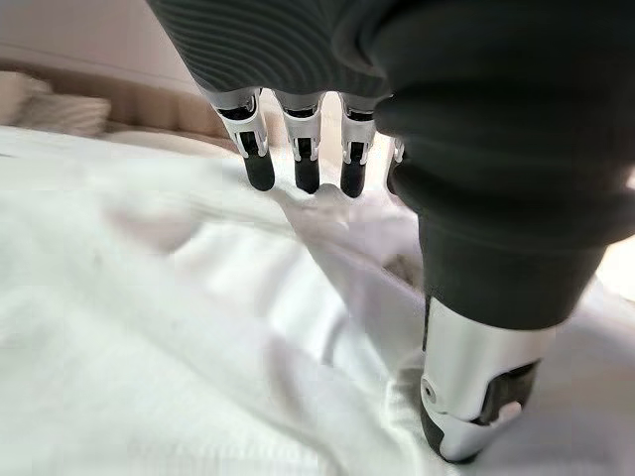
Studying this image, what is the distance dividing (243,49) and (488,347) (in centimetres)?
8.2

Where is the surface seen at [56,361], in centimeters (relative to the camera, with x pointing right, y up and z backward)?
(-9.0, -3.5, -10.0)

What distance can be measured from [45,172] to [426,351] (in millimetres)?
191

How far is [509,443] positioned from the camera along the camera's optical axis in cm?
9.2

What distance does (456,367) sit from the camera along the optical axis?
6.6cm

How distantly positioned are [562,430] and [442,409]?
0.055 meters

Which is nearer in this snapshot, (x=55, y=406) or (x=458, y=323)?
(x=458, y=323)

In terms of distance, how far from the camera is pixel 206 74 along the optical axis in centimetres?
8.3

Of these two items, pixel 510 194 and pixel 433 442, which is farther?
pixel 433 442

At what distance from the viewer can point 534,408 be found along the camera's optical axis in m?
0.100

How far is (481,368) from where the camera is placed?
2.49 inches

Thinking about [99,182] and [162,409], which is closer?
[162,409]

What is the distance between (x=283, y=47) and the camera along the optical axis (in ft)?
0.218

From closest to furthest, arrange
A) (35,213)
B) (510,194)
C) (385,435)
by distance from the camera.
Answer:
(510,194) < (385,435) < (35,213)

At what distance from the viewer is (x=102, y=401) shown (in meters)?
0.091

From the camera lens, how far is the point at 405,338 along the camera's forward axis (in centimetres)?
11.3

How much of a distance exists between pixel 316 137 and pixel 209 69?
7.2 cm

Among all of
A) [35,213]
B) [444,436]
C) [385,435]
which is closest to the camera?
[444,436]

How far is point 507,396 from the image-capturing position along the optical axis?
6.7cm

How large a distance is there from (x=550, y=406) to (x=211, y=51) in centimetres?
14.1

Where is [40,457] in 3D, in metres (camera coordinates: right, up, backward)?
(-0.074, -0.052, -0.077)

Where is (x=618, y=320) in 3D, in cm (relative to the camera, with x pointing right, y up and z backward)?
(11.1, -2.5, -12.0)

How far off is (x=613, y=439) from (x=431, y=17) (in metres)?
0.121
